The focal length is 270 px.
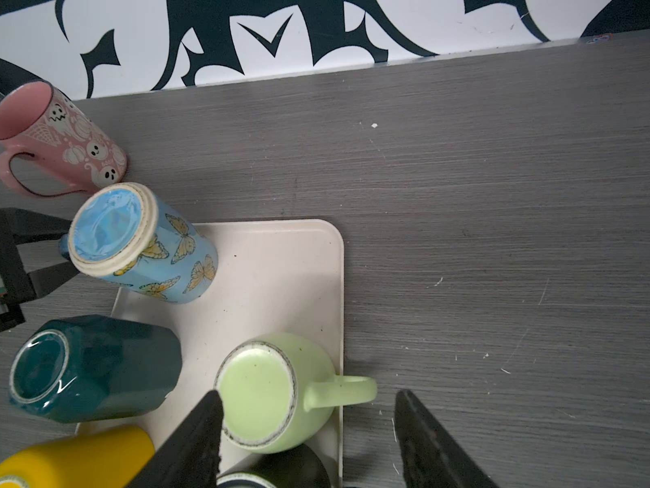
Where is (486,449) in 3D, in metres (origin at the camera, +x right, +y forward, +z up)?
(0.133, 0.232, -0.159)

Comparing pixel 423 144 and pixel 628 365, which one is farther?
pixel 423 144

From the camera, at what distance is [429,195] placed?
326 millimetres

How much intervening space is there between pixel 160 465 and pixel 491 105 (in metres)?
0.450

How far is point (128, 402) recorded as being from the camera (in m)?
0.229

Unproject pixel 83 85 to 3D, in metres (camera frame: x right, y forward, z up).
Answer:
(-0.469, 0.504, 0.289)

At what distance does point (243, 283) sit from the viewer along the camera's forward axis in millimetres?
311

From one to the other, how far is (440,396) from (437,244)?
0.455 ft

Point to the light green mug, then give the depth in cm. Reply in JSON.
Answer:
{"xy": [258, 393], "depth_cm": 17.2}

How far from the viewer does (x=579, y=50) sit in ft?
1.253

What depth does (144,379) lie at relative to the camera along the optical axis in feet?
0.781

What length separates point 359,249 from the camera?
31.2cm

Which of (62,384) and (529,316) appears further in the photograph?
(529,316)

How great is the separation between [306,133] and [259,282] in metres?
0.209

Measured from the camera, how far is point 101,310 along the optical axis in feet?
1.065

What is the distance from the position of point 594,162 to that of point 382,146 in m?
0.228

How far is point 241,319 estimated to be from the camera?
0.971 feet

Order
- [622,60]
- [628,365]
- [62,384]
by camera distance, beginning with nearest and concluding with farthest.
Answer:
1. [62,384]
2. [628,365]
3. [622,60]
